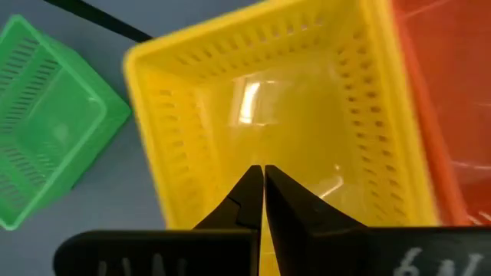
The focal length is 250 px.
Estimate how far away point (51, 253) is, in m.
0.278
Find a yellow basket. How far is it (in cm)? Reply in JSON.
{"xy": [270, 87], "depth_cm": 17.6}
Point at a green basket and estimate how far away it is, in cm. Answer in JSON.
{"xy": [65, 112], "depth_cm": 26.1}
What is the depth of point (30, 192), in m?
0.249
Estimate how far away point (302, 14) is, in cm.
11.5
